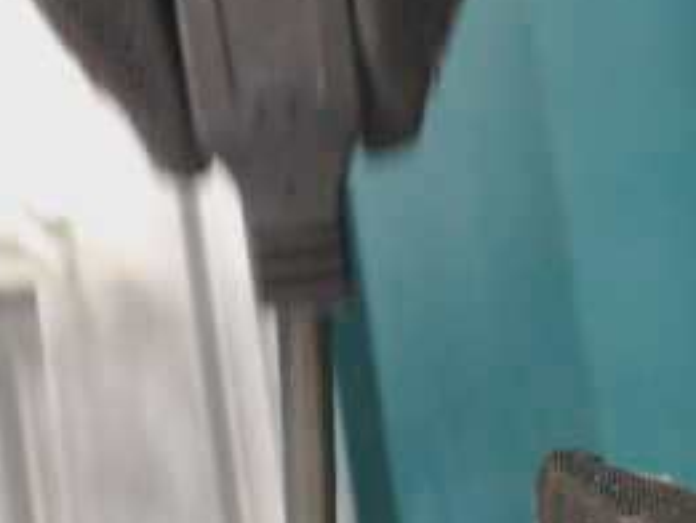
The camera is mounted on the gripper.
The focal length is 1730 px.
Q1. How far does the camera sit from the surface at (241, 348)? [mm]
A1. 252

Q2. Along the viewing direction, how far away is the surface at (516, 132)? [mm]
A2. 289

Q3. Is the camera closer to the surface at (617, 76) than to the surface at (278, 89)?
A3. no

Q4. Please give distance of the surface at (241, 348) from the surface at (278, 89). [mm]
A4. 107

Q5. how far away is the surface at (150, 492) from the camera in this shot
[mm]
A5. 244

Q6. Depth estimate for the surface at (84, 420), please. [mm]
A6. 245

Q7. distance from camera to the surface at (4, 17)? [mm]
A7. 260

